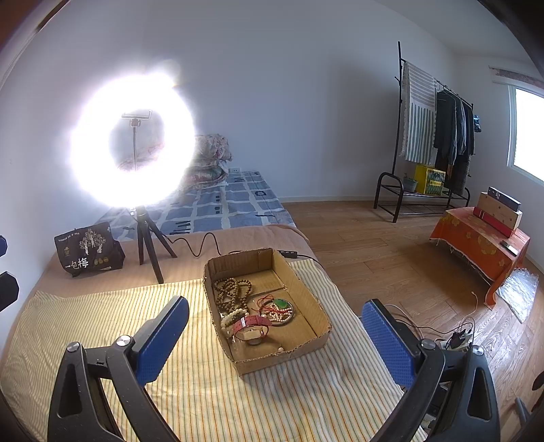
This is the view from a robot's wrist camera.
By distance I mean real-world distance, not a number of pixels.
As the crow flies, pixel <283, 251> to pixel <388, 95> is 209.1 centimeters.
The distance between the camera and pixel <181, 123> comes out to 36.3 centimeters.
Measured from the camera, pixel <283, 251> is 58.1 centimeters away.
